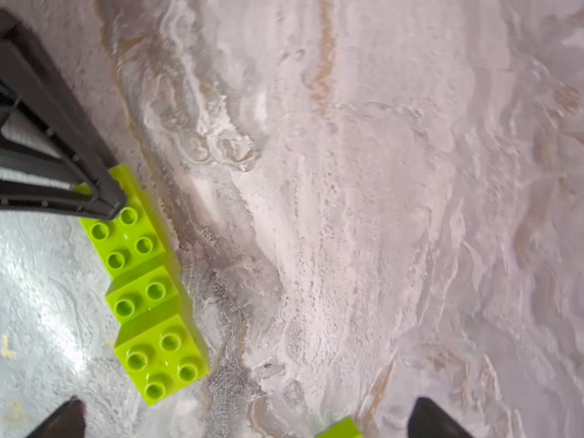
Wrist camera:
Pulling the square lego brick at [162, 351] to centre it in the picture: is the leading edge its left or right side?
right
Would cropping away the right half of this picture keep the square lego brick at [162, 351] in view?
yes
